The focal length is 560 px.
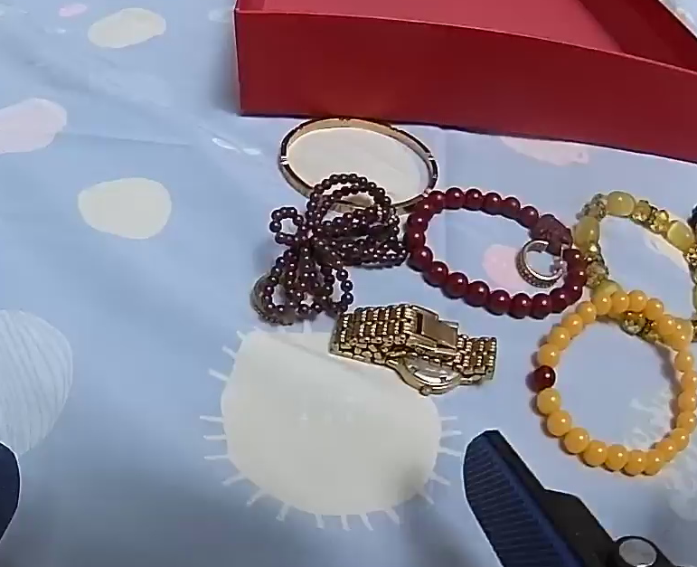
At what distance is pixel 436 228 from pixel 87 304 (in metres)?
0.120

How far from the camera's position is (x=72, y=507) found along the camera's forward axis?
119 millimetres

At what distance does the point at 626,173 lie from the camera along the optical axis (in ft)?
0.756

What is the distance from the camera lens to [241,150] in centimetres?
20.9

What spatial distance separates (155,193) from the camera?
0.189m

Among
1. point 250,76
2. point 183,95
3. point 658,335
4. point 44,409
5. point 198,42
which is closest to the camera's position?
point 44,409

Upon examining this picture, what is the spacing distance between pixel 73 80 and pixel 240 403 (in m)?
0.189

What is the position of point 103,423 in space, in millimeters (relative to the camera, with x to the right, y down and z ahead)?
(-64, 38, 135)

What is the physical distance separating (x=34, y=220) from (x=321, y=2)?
214 mm

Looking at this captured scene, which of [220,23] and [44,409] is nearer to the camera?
[44,409]

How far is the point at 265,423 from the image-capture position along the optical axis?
0.142 metres

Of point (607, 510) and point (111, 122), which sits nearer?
point (607, 510)

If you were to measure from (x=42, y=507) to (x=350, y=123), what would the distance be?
7.13 inches

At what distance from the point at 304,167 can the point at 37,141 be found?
11.4cm

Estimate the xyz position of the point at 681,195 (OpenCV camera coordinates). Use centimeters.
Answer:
(15.9, -3.9, 22.7)

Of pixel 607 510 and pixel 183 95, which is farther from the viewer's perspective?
pixel 183 95

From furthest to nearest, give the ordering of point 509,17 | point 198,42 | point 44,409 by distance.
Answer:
1. point 509,17
2. point 198,42
3. point 44,409

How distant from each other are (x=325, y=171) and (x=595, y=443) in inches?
5.27

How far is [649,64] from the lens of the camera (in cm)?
20.0

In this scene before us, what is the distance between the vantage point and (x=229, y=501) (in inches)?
5.04

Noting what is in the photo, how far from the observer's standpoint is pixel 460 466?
0.142m

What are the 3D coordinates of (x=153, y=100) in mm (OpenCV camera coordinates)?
(-84, -81, 225)

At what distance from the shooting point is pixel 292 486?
133 mm
